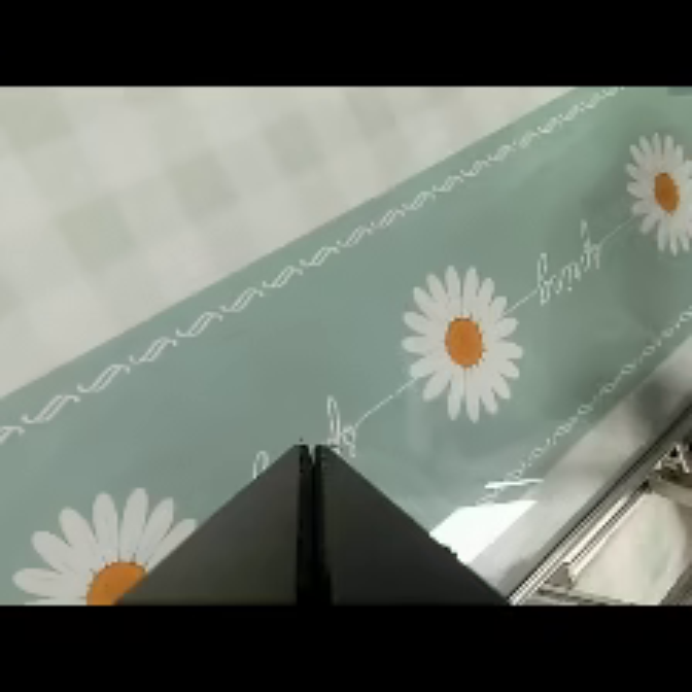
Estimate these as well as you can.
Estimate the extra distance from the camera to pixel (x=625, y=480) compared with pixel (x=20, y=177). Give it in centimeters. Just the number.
21.8
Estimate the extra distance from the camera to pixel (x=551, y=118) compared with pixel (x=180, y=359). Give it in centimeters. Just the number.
19.3
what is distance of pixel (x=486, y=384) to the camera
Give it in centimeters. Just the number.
57.5
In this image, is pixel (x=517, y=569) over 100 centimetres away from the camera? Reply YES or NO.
NO
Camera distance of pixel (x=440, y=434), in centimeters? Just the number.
54.7
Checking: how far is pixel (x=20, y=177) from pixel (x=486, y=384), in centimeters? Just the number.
35.8
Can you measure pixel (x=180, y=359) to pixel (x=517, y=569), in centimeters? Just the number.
30.9
